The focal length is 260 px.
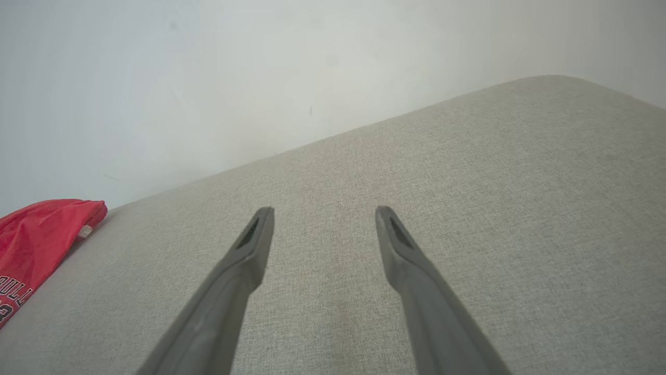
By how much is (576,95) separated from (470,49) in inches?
8.68

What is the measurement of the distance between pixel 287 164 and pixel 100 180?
1.931 ft

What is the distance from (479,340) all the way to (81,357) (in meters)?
0.330

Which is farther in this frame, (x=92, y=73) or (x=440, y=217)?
(x=92, y=73)

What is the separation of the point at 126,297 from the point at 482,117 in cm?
44.3

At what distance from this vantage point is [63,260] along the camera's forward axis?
37.7 cm

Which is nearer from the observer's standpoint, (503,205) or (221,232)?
(503,205)

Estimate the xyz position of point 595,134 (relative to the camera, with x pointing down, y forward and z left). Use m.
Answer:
(-0.050, 0.233, -0.254)

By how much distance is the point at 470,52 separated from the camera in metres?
0.464

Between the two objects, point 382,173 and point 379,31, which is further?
point 379,31

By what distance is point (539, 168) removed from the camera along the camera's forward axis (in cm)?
21.8

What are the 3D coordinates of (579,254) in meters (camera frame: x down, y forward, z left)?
(0.044, 0.157, -0.160)

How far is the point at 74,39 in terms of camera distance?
44.9 cm

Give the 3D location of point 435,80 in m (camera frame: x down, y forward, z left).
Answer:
(-0.206, 0.494, -0.204)

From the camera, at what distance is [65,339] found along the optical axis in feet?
0.789

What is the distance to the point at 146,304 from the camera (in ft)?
0.780

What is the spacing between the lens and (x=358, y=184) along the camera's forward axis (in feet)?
0.899

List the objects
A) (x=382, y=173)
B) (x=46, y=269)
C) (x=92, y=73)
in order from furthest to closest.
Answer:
1. (x=92, y=73)
2. (x=46, y=269)
3. (x=382, y=173)

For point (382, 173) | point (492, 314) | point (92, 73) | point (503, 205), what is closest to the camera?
point (492, 314)

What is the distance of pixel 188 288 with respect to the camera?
236 mm

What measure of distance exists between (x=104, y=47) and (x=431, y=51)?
1.999ft

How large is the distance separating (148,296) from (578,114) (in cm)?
48.5

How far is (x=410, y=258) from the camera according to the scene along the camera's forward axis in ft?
0.253
